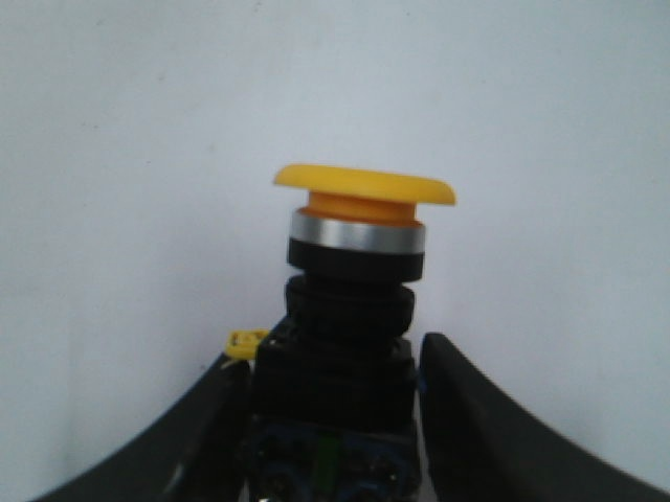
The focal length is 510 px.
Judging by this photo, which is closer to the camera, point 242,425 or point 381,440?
point 381,440

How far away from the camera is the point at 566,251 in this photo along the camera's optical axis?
163mm

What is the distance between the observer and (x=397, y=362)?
9.8cm

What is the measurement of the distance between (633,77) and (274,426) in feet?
0.508

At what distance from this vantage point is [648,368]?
16.5 centimetres

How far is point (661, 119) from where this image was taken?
0.164 m

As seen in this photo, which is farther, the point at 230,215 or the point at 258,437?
the point at 230,215

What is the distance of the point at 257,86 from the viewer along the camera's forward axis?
0.518 ft

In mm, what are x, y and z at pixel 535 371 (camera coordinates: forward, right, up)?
(163, 64, -42)

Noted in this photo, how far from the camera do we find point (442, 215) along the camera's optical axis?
16.1 centimetres

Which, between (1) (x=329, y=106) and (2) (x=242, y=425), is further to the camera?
(1) (x=329, y=106)

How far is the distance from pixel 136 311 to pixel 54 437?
44 millimetres

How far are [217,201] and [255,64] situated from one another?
43mm

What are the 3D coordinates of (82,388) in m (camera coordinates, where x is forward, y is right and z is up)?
(0.157, -0.075, -0.045)

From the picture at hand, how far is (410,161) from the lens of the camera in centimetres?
16.0

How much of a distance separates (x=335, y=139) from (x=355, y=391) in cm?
8.8

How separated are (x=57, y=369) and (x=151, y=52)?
10.0 centimetres

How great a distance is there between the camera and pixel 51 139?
0.156 m

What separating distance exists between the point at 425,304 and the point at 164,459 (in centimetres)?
10.6

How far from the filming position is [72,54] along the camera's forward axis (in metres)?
0.156

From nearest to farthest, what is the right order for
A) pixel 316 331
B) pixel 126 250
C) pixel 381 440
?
pixel 381 440 → pixel 316 331 → pixel 126 250

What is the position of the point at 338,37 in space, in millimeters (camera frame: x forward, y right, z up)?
(159, 2, 62)

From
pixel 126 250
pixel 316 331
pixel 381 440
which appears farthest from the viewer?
pixel 126 250
